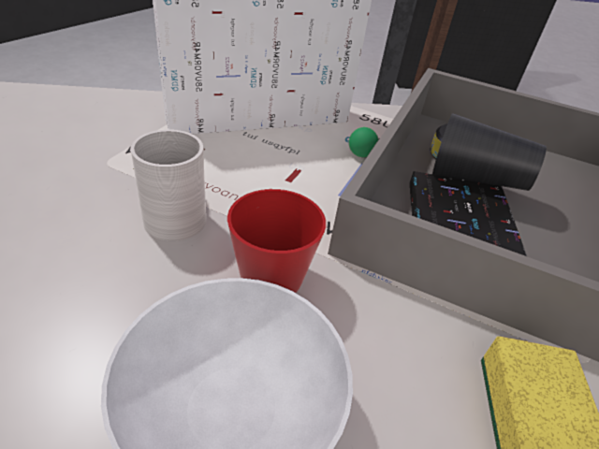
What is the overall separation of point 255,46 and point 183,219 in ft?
0.86

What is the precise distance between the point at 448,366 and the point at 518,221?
24.8 cm

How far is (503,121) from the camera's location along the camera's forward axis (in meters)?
0.69

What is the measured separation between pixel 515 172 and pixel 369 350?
28.7cm

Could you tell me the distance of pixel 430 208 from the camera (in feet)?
1.66

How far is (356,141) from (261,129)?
146mm

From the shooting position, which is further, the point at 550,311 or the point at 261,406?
the point at 550,311

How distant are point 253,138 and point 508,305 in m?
0.39

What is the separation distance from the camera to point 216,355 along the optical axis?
0.35 meters

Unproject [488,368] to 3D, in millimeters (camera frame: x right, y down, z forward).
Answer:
(156, 119, 365)

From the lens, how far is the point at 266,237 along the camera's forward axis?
1.434 ft

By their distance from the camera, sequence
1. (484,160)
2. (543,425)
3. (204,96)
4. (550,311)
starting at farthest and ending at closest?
(204,96)
(484,160)
(550,311)
(543,425)

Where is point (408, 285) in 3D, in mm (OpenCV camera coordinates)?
(109, 61, 440)

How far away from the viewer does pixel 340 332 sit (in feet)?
1.28

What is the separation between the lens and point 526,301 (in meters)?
0.39

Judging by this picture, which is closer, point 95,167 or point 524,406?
point 524,406

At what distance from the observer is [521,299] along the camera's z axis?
0.39m

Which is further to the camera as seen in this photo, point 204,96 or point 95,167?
point 204,96

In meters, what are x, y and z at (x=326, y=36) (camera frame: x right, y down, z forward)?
(0.036, -0.252, 0.587)

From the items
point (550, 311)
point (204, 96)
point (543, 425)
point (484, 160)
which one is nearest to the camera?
point (543, 425)

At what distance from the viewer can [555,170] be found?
0.64 m

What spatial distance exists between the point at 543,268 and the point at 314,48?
40.0 cm

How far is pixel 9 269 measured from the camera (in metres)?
0.40
